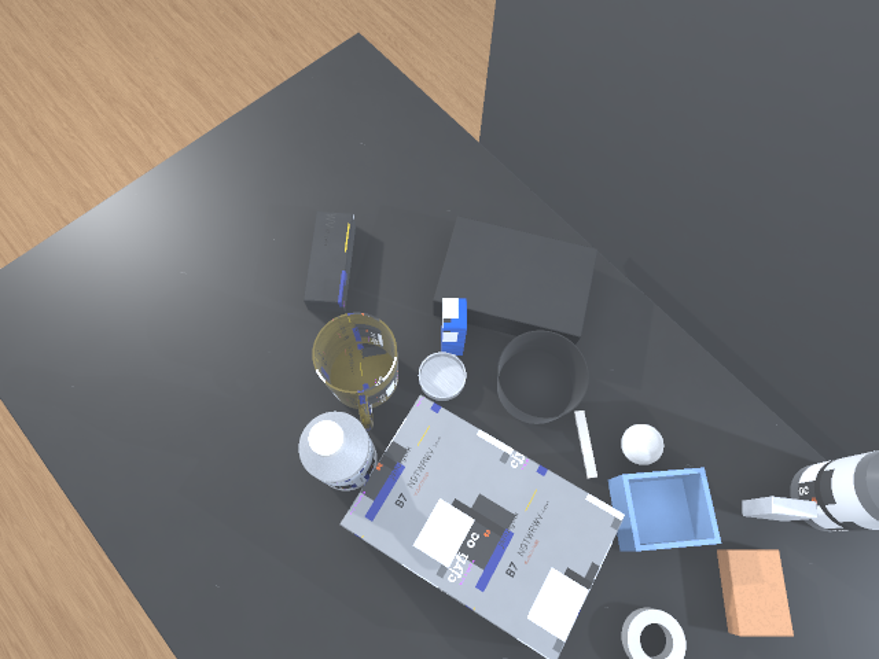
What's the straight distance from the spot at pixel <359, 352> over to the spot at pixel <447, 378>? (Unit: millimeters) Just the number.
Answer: 105
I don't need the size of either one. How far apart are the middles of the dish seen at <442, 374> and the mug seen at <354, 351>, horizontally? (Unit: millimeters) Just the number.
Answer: 89
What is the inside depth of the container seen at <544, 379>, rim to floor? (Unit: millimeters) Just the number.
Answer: 50
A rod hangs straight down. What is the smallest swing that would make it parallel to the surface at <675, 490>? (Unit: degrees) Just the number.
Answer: 90
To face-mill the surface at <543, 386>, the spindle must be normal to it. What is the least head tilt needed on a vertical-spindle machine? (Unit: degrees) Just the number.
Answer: 0
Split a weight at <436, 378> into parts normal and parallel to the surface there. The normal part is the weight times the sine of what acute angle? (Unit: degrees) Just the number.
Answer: 90
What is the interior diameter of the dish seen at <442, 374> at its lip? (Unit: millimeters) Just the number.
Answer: 50
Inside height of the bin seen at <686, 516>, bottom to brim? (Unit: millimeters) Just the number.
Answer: 47
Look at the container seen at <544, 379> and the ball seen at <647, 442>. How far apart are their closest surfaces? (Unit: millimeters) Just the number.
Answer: 61
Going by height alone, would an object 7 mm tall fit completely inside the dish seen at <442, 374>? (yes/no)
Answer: yes
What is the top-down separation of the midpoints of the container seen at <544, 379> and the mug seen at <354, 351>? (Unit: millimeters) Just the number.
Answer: 193
